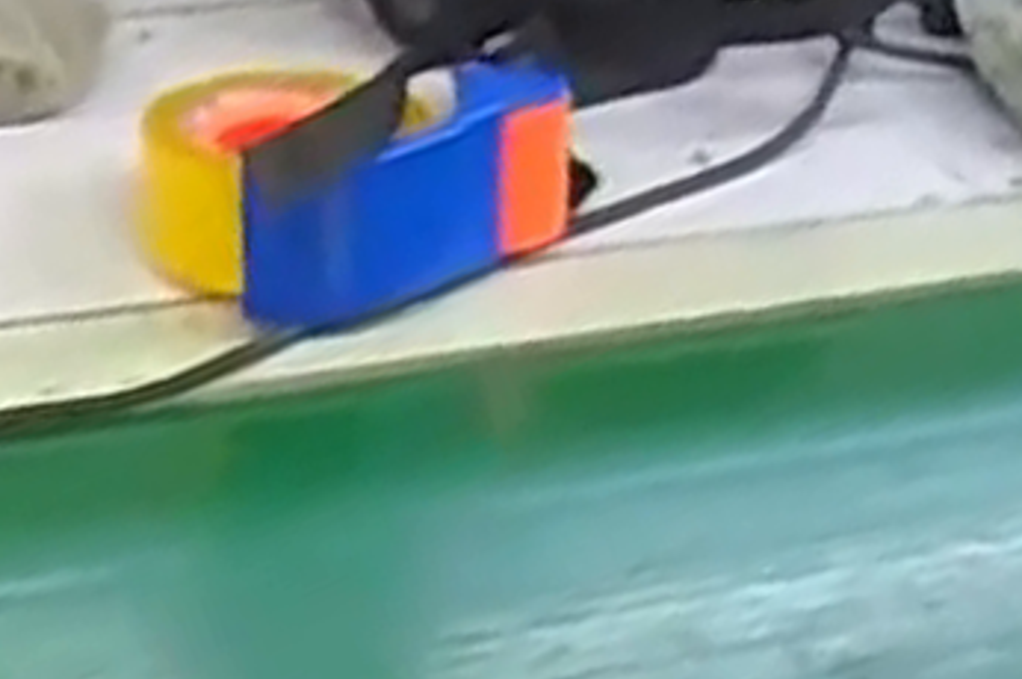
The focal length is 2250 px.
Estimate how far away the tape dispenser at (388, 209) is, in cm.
82.4
